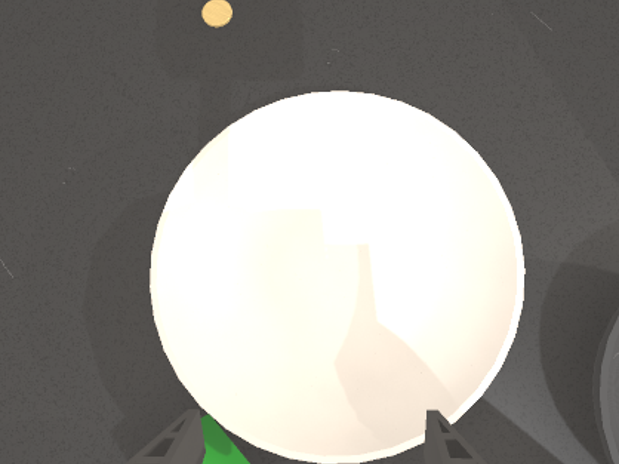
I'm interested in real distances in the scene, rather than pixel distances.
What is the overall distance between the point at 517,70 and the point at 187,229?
0.204 meters

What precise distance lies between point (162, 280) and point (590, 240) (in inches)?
8.58

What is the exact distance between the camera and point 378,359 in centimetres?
22.1

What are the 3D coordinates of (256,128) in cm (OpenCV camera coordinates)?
(-2.6, -5.2, 22.6)

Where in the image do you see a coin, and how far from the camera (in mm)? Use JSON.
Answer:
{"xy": [216, 12], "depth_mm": 279}

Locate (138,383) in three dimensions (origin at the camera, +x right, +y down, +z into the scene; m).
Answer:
(-0.089, 0.079, 0.237)

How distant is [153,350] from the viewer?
0.787 feet

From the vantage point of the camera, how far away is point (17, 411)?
0.241m

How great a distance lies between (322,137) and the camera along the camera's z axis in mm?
234

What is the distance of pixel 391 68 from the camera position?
261 millimetres

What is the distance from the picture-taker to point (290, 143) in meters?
0.235

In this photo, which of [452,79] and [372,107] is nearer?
[372,107]

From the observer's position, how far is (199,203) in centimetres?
22.7

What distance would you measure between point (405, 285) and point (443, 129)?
80mm

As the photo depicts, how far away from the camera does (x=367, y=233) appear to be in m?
0.237

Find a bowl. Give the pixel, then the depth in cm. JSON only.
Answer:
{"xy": [336, 276], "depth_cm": 23.4}

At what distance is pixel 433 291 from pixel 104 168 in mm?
198
